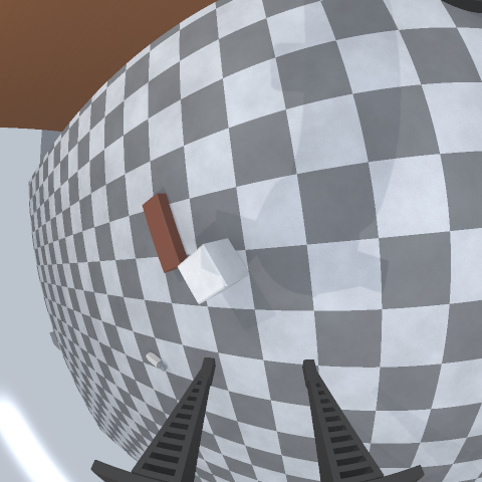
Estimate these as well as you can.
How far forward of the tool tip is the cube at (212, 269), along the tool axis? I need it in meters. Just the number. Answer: 0.060
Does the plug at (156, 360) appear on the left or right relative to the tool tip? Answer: left
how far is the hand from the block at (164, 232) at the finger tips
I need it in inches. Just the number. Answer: 6.3
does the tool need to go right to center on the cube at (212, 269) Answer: No
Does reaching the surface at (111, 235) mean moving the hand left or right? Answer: left
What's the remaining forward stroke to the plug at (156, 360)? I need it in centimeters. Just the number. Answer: 12.2
